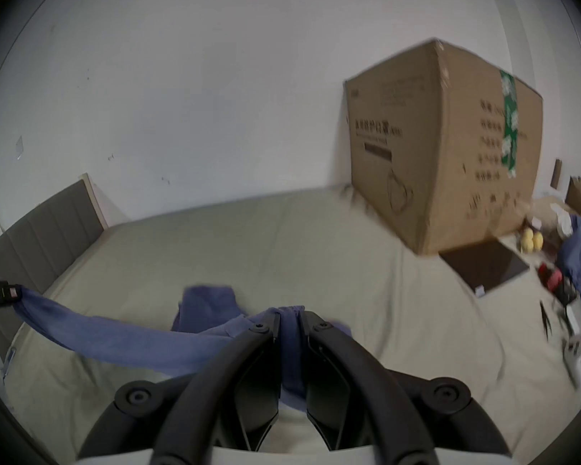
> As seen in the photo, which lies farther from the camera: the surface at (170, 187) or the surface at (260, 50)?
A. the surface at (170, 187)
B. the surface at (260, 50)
A.
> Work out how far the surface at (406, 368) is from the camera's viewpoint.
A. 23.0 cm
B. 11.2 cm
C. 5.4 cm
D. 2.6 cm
A.
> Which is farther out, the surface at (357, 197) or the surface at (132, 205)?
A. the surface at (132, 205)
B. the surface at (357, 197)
A.
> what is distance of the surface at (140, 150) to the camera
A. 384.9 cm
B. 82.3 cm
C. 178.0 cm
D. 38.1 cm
B.
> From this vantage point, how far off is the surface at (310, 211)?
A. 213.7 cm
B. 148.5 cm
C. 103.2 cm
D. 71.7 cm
D.
